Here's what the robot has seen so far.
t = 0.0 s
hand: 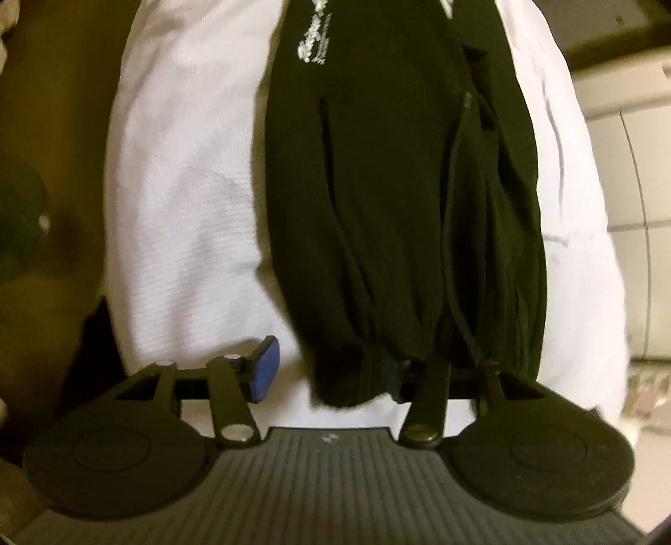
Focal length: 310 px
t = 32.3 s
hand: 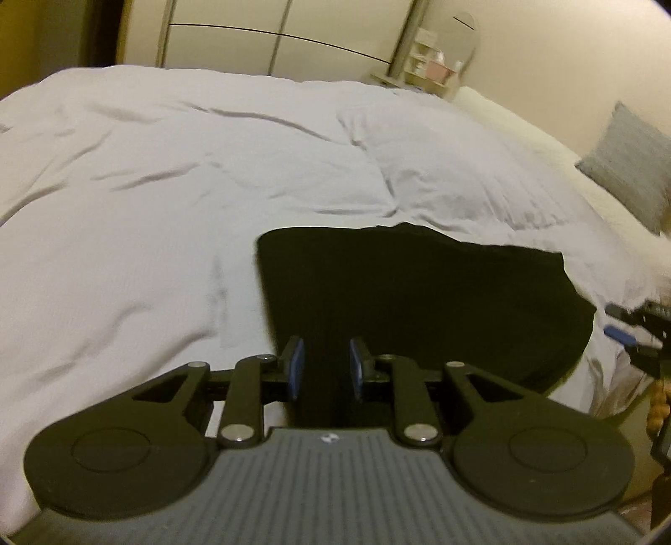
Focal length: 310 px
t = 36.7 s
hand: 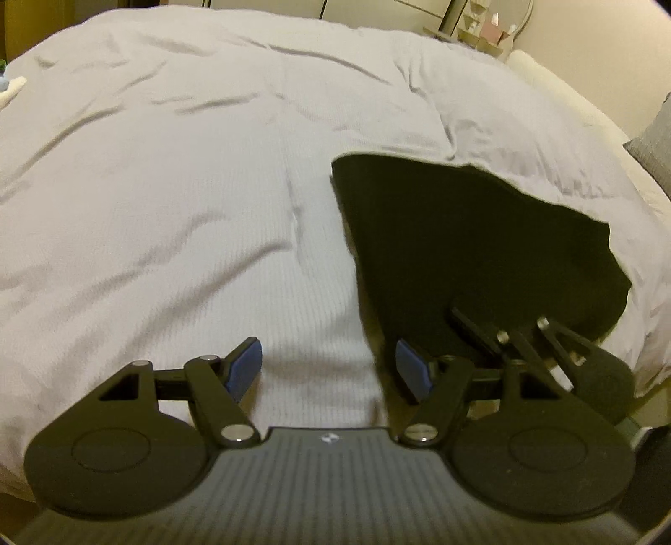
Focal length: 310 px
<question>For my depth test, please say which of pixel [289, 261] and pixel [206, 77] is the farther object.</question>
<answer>pixel [206, 77]</answer>
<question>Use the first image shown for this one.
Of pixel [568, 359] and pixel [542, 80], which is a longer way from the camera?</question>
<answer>pixel [542, 80]</answer>
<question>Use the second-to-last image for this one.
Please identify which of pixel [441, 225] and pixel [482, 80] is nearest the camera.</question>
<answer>pixel [441, 225]</answer>
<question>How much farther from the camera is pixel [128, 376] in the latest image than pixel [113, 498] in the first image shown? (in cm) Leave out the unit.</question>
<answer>4.5</answer>
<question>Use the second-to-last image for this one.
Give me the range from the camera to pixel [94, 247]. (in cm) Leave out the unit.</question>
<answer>24.0</answer>
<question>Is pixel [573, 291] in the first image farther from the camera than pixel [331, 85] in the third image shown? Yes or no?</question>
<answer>no</answer>
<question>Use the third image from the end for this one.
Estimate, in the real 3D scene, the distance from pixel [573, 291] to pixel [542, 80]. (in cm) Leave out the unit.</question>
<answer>50.7</answer>
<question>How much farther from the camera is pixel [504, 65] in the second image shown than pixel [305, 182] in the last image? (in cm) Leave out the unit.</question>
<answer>96.8</answer>
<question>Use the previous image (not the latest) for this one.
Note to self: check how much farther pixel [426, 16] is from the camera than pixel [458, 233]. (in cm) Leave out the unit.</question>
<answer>85.4</answer>
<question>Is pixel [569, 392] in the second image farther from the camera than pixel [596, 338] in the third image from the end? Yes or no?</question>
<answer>no</answer>
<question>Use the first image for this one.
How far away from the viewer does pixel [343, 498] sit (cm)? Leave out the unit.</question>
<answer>4.5</answer>
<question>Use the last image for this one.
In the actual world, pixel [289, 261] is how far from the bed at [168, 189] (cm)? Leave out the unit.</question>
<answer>12.7</answer>
